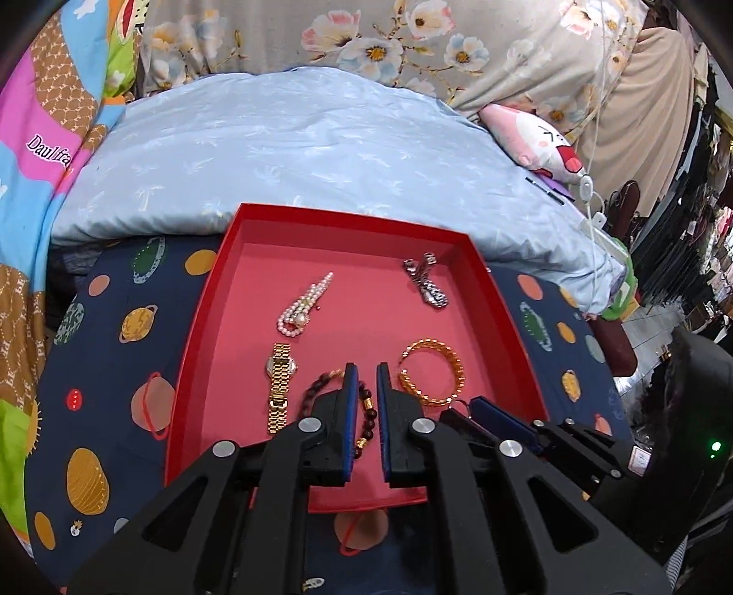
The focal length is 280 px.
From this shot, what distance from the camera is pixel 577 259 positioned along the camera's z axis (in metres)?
0.425

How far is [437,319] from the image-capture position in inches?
10.45

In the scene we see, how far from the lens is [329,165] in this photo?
34.6cm

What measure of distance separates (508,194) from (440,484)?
567 millimetres

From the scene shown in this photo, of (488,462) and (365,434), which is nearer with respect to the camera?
(488,462)

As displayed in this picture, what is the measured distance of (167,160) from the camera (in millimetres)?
276

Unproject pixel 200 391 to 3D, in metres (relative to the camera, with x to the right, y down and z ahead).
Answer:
(-0.110, 0.062, 0.155)

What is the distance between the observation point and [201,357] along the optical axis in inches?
6.34

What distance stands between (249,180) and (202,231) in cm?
8.3

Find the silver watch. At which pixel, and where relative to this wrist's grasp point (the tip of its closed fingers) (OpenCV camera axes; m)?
(425, 284), offset (0.060, -0.048, 0.152)

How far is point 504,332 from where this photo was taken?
223 millimetres

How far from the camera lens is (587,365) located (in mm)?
281

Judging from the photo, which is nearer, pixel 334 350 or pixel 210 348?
pixel 210 348

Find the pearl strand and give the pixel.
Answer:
(302, 306)

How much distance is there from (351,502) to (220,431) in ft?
0.317

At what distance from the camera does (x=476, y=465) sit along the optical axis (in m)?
0.065

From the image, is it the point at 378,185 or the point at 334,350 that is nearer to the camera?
the point at 334,350

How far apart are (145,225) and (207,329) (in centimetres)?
15.7

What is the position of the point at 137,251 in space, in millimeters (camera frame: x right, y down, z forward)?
(-250, -50, 229)

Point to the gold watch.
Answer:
(279, 389)
